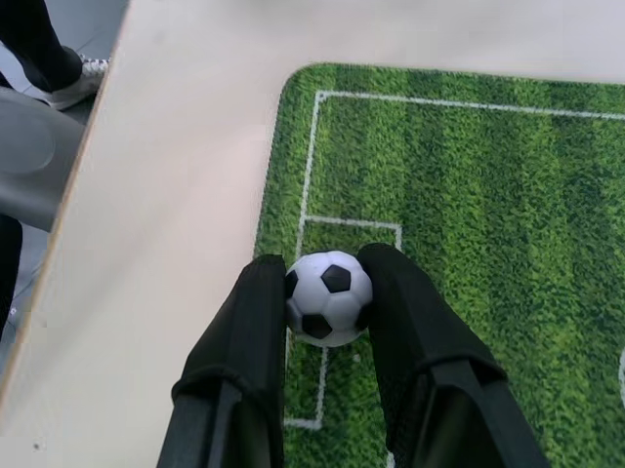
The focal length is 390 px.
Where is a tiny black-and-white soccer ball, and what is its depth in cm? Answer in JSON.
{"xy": [329, 298], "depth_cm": 8.3}
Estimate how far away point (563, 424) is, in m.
0.104
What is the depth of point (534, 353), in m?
0.111
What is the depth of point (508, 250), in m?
0.122
